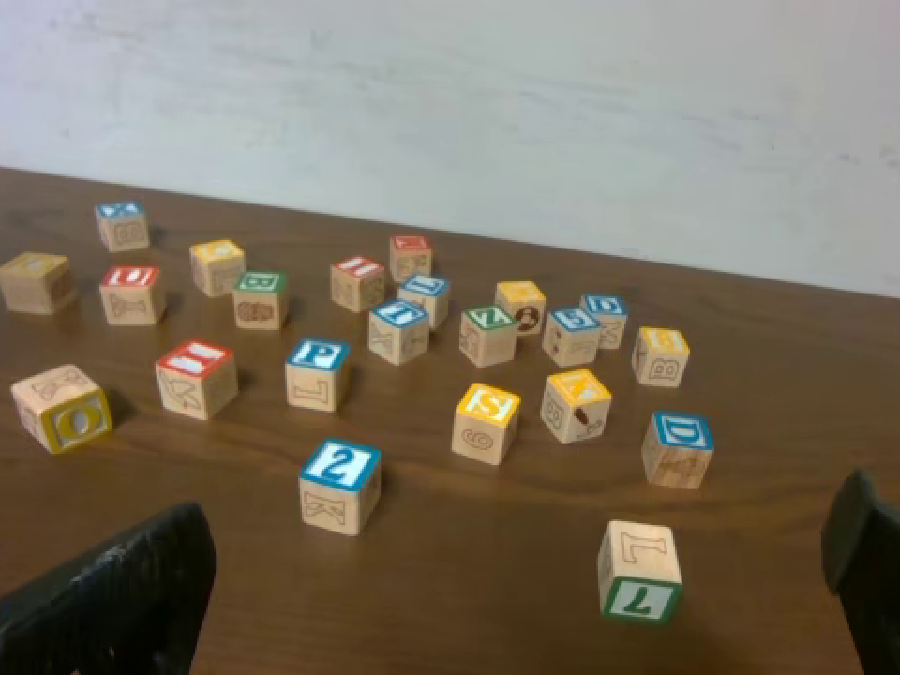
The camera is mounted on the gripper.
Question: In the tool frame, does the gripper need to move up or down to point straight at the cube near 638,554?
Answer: down

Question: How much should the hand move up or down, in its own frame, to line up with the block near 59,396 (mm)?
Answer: 81 mm down

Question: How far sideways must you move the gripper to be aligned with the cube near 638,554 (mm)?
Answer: 54 mm to the right

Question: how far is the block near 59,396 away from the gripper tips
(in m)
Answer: 0.305 m

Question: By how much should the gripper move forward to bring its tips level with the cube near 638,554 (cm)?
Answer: 13.2 cm

